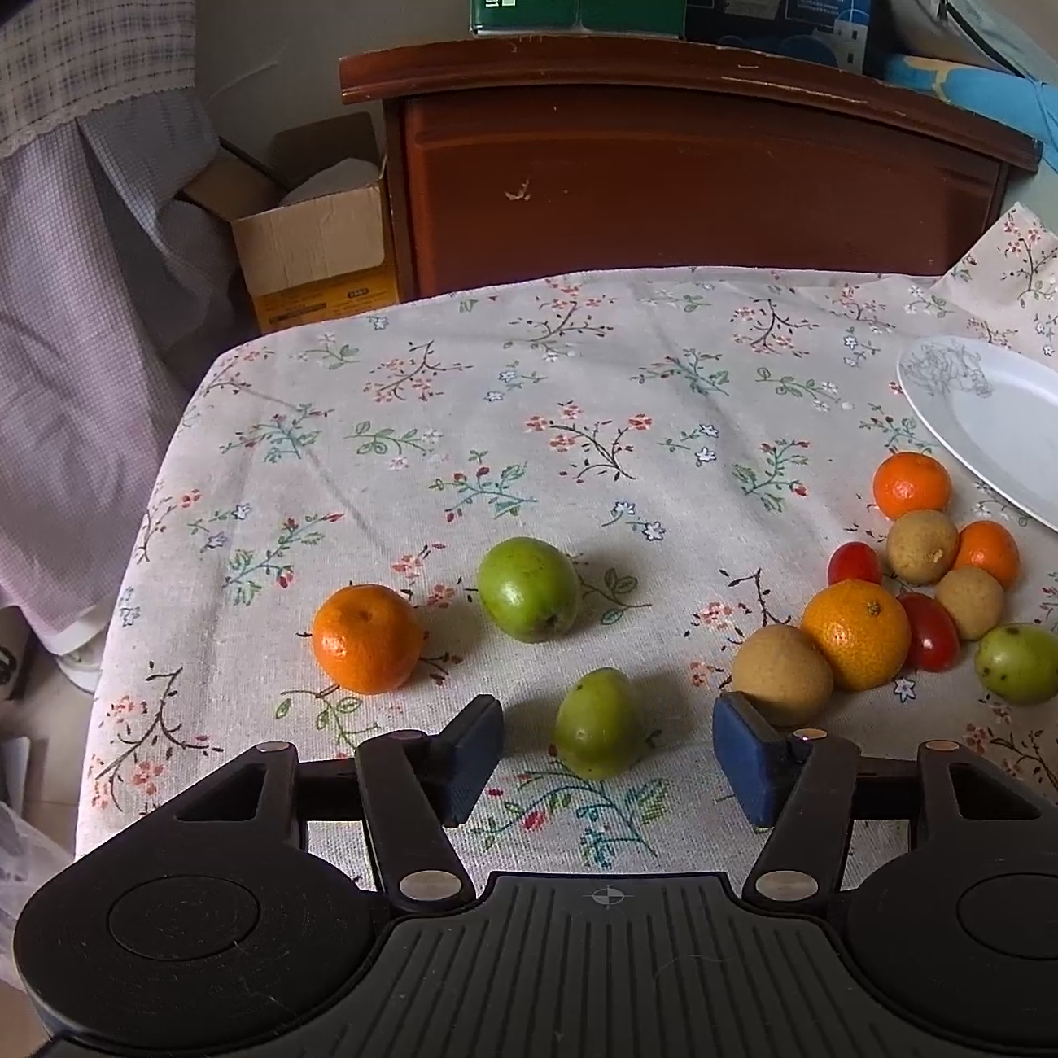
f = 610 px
50 mm: is the rounder green fruit at (x=597, y=725) wider than that? Answer in JSON.
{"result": false}
